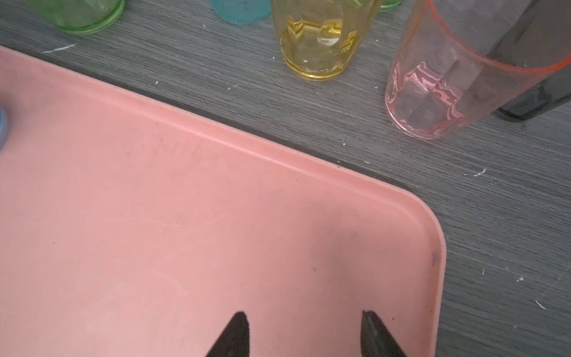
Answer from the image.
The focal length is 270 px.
(1) What's the depth to the spot at pixel column 91, row 55? Answer in inches.
Solution: 8.8
(2) What's the depth to the spot at pixel column 426, row 272? Answer in inches.
Solution: 6.6
(3) What's the depth to the spot at pixel column 376, row 79? Answer in inches.
Solution: 8.6
